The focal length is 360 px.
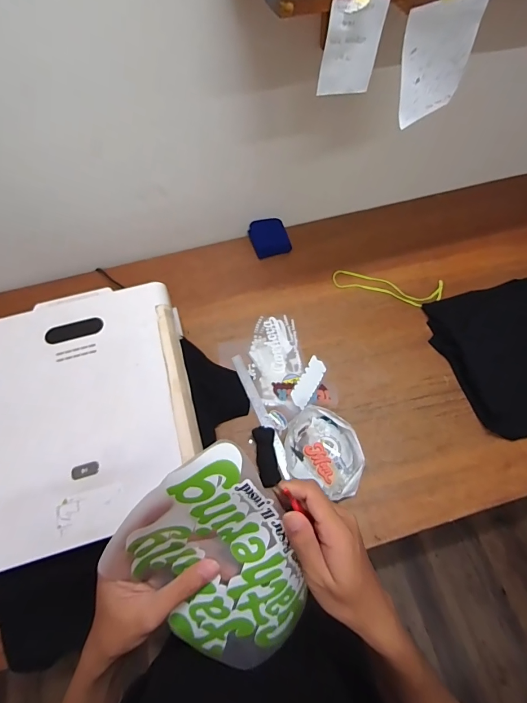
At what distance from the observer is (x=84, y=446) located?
0.67m

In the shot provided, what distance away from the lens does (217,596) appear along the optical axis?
0.32 metres

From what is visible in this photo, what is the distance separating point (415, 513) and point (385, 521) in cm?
6.8

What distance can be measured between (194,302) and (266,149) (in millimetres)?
456

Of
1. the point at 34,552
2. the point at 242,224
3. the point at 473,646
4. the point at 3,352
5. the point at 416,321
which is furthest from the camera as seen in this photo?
the point at 473,646

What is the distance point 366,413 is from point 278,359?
0.841ft

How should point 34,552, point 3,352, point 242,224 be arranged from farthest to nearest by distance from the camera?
point 242,224 > point 3,352 > point 34,552

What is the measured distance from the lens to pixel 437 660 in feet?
4.29

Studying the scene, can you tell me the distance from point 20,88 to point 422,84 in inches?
27.08

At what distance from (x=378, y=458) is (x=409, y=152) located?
0.85 m

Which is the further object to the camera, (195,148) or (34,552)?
(195,148)

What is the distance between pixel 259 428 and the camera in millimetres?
827

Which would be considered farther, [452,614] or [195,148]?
[452,614]

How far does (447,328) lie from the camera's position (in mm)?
973

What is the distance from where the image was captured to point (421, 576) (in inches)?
55.22

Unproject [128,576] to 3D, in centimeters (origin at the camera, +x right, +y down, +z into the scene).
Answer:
(-11.0, 18.4, 29.5)

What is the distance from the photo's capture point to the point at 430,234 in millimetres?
1127

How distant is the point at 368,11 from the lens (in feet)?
1.48

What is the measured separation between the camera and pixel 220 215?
3.502 ft

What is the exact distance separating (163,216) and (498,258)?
0.99m

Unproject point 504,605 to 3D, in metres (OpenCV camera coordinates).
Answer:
(0.909, 0.958, 1.360)

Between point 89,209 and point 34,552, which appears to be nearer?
point 34,552

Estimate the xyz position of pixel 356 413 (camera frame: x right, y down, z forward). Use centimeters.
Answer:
(22.4, 14.9, 87.3)
